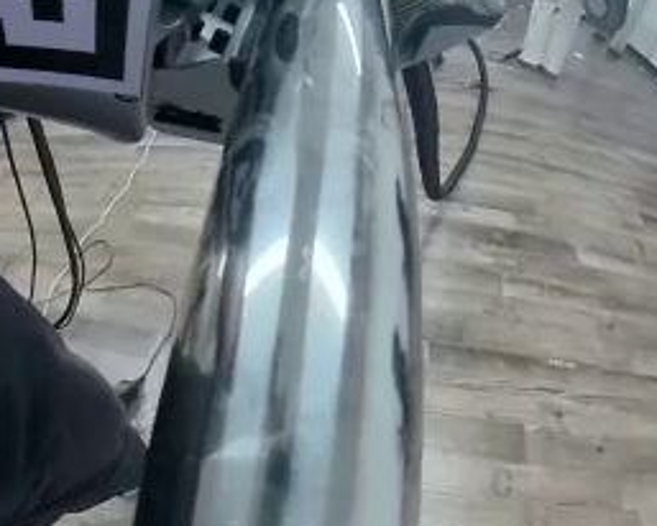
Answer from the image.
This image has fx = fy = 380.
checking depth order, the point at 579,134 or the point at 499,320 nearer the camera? the point at 499,320
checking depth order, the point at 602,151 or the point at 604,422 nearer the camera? the point at 604,422
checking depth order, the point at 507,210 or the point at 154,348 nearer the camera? the point at 154,348
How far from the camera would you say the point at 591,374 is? 101.6 cm
